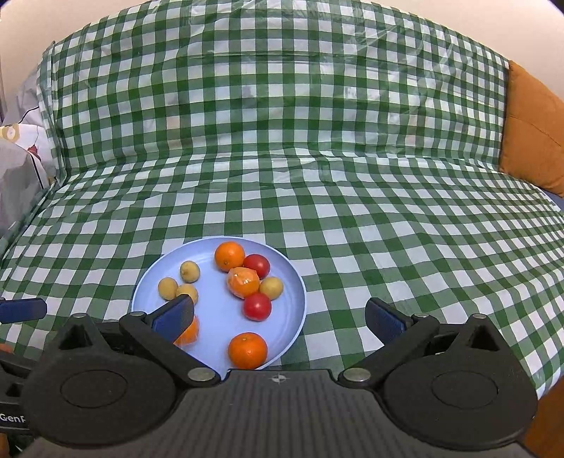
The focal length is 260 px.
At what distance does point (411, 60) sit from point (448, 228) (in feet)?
1.55

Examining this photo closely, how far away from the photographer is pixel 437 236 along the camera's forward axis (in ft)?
1.33

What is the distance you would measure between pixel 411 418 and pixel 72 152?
31.75 inches

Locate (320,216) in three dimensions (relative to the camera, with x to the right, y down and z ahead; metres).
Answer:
(0.069, -0.032, 0.438)

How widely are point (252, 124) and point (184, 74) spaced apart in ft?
0.69

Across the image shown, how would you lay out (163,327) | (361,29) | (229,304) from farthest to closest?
(361,29)
(229,304)
(163,327)

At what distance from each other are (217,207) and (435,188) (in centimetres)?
48.8

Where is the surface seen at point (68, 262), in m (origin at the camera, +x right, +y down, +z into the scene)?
(-0.352, 0.044, 0.336)

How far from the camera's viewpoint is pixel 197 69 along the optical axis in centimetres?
50.1

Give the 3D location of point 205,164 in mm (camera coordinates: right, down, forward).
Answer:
(-165, -160, 558)

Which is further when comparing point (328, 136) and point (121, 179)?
point (328, 136)

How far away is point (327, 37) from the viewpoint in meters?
0.50

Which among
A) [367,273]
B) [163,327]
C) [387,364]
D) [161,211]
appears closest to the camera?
[387,364]

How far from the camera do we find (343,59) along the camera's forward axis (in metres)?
0.53

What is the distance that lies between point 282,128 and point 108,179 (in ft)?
1.45

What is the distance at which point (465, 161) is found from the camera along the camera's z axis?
64.7cm

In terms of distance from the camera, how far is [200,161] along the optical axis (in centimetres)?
57.2

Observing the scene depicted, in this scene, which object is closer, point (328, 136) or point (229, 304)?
point (229, 304)

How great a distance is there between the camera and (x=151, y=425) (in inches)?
1.47

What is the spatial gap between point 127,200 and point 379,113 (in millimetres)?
627

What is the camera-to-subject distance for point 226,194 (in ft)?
1.58

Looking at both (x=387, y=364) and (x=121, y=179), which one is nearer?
(x=387, y=364)

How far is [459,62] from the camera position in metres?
0.53
